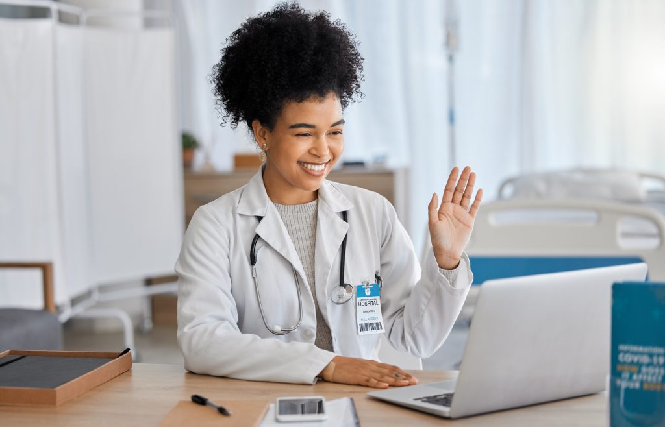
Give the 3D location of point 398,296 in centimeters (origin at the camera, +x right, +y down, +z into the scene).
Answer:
(16, 20, 176)

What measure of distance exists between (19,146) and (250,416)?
9.85 ft

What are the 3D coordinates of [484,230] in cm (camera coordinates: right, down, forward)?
(64, 7, 317)

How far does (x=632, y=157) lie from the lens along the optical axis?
493 cm

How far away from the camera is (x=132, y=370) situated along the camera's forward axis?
150cm

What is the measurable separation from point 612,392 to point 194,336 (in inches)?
32.1

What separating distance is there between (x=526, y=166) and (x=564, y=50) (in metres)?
0.81

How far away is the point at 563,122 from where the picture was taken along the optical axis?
5.08 meters

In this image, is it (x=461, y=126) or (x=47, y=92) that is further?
(x=461, y=126)

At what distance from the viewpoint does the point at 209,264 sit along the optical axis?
1.62m

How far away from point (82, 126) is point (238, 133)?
148 cm

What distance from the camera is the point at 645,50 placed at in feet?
16.0

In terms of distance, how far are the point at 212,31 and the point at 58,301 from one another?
8.31 ft

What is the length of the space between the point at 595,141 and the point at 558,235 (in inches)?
86.6

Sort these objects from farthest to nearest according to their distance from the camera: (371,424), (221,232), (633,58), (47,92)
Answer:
(633,58), (47,92), (221,232), (371,424)

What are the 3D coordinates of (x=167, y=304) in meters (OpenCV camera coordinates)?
(-1.11, 0.61, 5.01)

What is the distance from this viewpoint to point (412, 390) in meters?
1.30

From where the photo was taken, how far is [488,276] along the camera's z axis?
309cm

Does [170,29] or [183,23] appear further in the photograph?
[183,23]

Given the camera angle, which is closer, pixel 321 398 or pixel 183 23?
pixel 321 398

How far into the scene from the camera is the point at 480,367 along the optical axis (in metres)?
1.13

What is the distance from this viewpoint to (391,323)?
1745 mm

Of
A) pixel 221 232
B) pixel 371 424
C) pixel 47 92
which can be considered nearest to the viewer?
pixel 371 424
